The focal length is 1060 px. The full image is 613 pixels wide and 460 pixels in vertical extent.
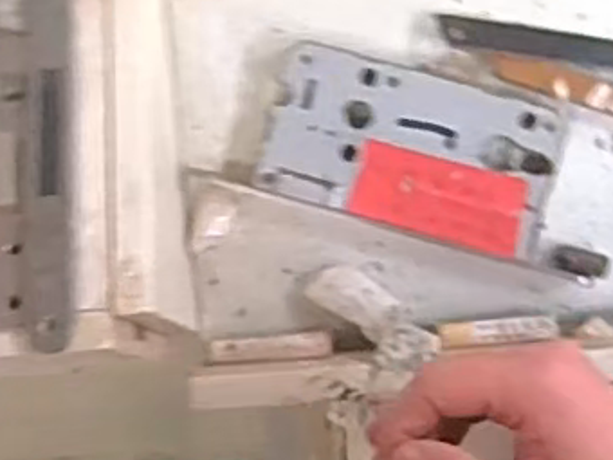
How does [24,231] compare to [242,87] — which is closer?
[24,231]

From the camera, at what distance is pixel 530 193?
0.515 m

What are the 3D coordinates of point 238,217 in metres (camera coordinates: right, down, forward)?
(-0.034, -0.007, 0.549)

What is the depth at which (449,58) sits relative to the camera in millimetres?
526

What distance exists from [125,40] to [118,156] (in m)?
0.057

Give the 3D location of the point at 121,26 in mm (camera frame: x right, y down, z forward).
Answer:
(-86, -96, 511)

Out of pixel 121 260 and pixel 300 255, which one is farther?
pixel 300 255

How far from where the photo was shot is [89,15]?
51.0cm

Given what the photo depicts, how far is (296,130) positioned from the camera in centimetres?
52.4

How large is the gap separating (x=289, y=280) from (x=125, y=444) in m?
1.327

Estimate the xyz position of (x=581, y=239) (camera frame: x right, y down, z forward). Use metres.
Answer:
(0.140, 0.004, 0.532)

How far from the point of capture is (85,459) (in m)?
1.792

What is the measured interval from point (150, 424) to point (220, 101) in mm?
1341

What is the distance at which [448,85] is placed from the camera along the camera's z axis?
1.695 feet

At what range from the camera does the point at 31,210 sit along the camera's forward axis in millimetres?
493

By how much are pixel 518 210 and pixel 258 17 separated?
0.533 feet

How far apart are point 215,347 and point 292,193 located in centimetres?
9.1

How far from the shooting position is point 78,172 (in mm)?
494

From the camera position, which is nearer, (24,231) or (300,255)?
(24,231)

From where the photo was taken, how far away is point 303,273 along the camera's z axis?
21.71 inches

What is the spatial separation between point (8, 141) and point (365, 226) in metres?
0.176
